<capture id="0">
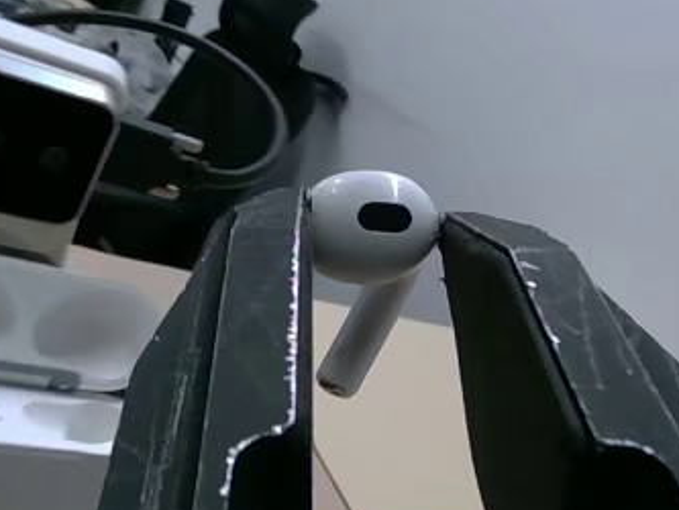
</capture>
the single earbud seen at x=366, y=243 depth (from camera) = 10.3cm.
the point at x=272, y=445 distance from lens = 6.0cm.
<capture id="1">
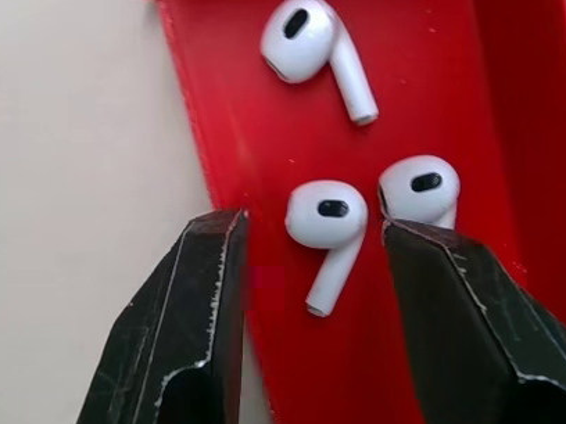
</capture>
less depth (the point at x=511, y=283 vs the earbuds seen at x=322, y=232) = The point at x=511, y=283.
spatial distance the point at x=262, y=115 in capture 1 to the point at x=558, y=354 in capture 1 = 7.8cm.
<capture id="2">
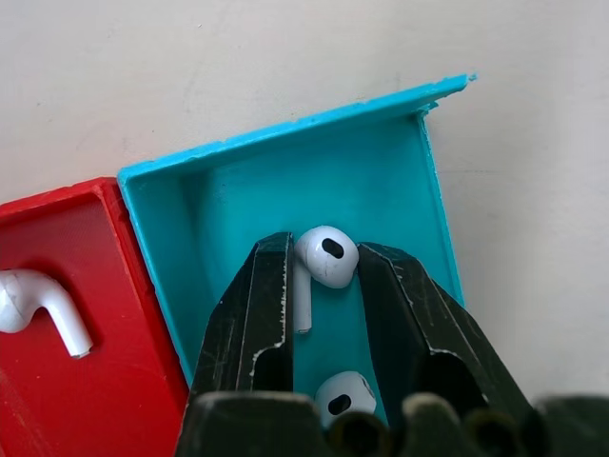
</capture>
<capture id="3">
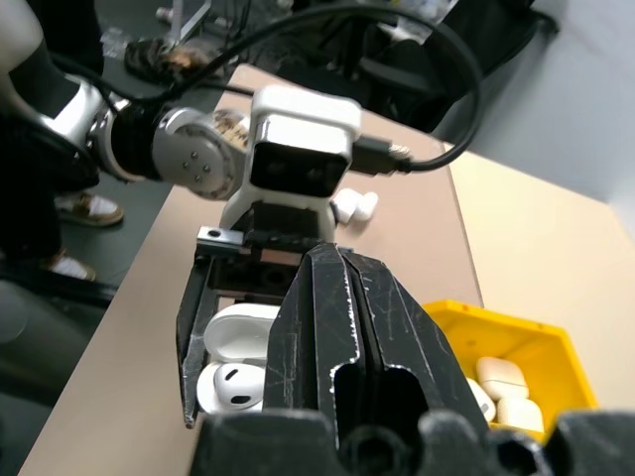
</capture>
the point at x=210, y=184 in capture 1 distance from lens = 12.3cm.
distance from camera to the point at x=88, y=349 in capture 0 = 17.7cm.
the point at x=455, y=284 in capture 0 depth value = 9.4cm.
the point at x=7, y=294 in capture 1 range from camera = 12.3cm.
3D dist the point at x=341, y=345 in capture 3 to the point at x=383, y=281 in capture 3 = 1.9cm.
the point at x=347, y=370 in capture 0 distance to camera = 12.4cm.
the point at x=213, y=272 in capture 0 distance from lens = 7.4cm.
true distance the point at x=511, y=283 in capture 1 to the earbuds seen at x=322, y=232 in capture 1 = 5.0cm.
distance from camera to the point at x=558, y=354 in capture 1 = 6.6cm.
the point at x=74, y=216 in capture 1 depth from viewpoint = 12.3cm.
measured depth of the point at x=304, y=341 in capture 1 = 13.1cm.
